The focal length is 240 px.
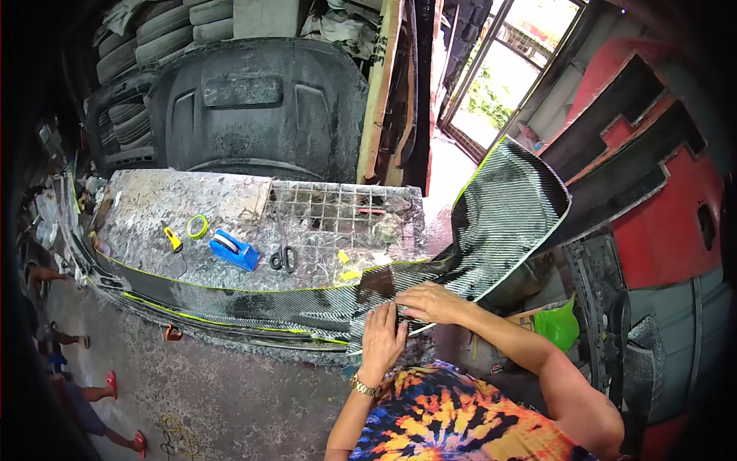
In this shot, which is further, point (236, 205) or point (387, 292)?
point (236, 205)

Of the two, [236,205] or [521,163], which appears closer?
[521,163]

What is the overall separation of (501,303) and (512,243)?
1.309 metres

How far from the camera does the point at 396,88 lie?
140.0cm

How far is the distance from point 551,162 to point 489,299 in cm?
108.8

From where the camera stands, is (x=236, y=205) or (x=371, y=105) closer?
(x=236, y=205)

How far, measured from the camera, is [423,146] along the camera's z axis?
5.103ft

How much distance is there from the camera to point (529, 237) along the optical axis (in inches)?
17.93

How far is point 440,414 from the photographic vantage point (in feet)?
0.906

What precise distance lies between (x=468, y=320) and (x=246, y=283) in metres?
0.631

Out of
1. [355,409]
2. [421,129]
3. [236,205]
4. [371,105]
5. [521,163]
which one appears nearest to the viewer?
[355,409]

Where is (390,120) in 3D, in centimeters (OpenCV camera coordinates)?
(7.9, -77.2, 154.4)

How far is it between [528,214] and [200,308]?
90.4cm

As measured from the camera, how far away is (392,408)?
356 millimetres

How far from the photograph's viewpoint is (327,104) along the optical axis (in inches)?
48.91

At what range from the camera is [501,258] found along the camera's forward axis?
18.79 inches

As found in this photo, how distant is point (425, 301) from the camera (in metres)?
0.439

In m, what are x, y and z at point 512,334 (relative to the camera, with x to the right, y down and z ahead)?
(0.243, 0.193, 0.350)

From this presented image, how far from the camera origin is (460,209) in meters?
0.525

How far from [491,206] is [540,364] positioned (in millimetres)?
355

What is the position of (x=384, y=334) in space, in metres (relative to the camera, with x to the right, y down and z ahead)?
(0.010, 0.209, 0.435)

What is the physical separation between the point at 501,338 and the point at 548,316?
0.924 metres

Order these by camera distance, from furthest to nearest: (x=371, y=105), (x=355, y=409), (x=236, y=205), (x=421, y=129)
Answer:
(x=421, y=129)
(x=371, y=105)
(x=236, y=205)
(x=355, y=409)
